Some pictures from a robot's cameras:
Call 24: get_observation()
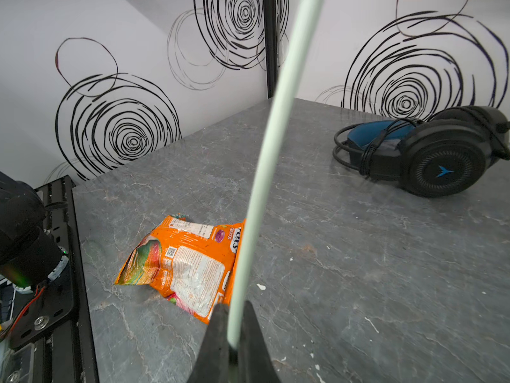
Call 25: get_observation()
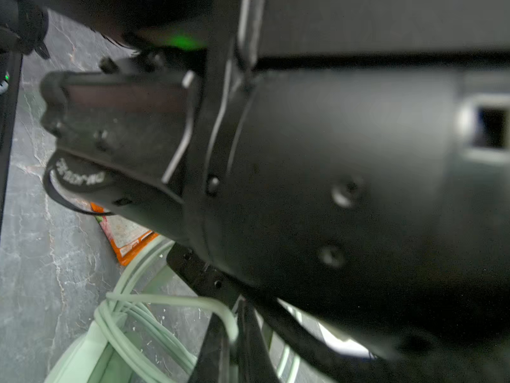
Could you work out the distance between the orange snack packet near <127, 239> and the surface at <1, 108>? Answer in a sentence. It's about 8.7 in.
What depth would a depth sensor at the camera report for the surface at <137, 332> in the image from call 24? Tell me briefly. 9.2 in.
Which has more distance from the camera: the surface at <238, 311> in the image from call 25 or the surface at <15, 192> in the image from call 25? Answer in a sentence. The more distant is the surface at <15, 192> in the image from call 25.
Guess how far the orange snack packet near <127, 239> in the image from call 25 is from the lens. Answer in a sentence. The orange snack packet near <127, 239> in the image from call 25 sits about 11.4 in away.
